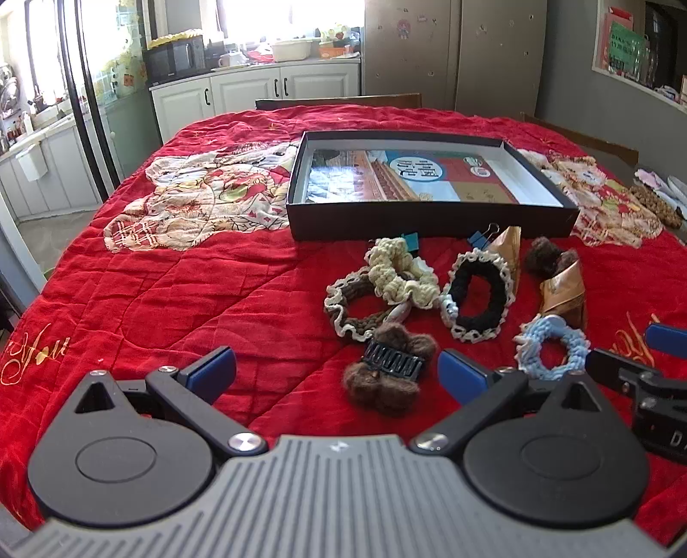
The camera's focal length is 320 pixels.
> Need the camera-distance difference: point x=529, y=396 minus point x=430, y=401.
about -4.0in
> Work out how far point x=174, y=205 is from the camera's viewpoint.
about 14.6in
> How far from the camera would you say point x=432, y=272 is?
about 10.1in
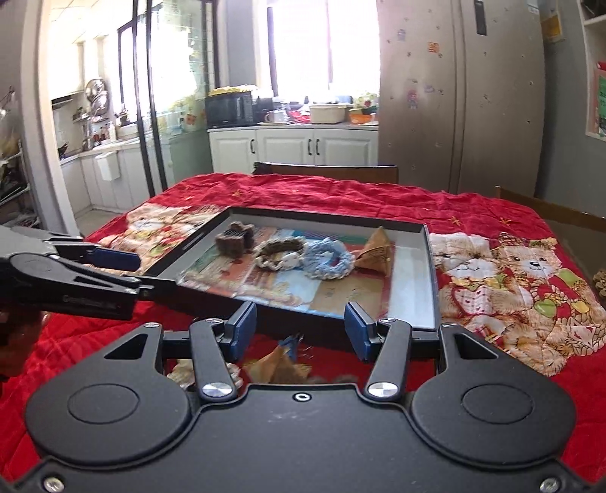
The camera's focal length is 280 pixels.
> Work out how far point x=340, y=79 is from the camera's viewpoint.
about 78.6in
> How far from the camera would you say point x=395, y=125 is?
about 50.7in
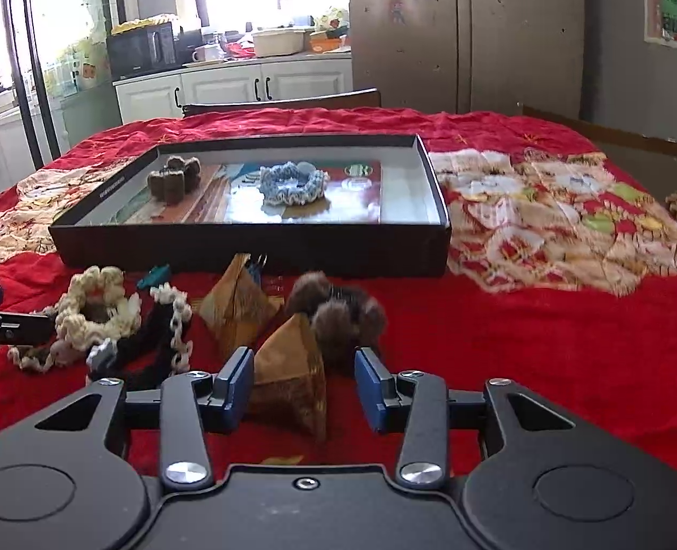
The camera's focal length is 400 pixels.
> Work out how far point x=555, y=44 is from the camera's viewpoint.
about 45.2in
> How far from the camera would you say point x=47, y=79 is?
about 56.5in
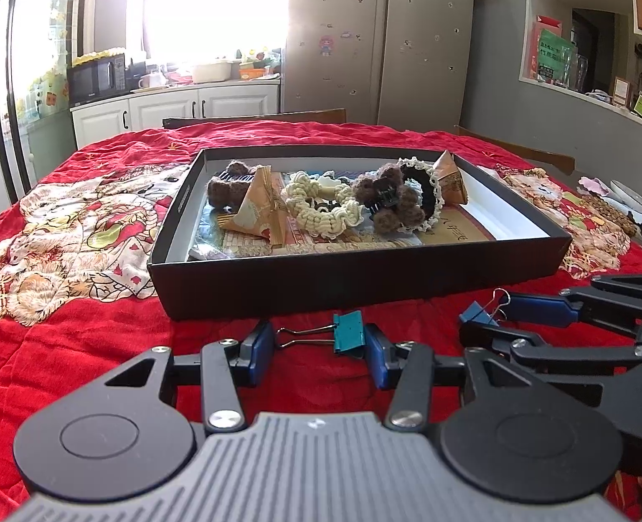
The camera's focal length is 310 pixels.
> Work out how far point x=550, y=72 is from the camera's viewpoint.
about 32.1in
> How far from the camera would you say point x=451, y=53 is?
about 46.4in
